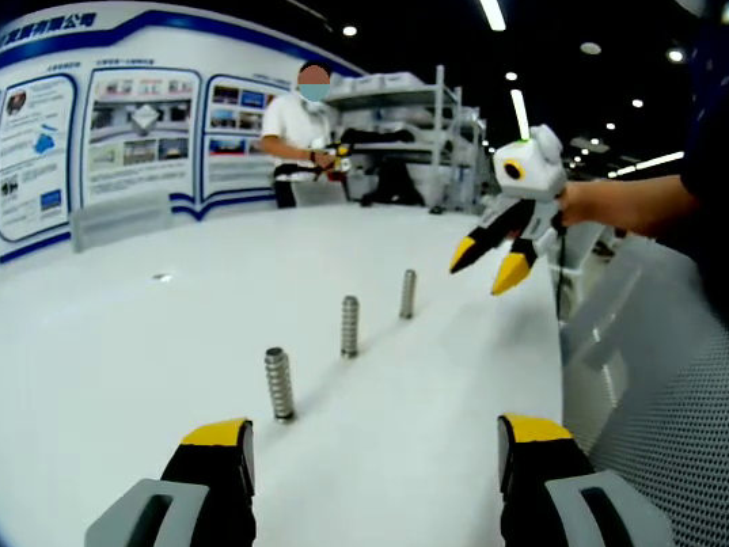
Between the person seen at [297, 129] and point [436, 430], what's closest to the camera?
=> Point [436, 430]
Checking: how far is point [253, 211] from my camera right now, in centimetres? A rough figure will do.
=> Around 244 centimetres
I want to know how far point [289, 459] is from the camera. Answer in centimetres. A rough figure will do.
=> Around 15 centimetres
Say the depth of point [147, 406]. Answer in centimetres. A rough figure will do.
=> Around 16 centimetres
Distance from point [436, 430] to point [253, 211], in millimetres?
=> Around 2597 millimetres
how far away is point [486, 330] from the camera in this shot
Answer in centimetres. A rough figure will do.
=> Around 31 centimetres
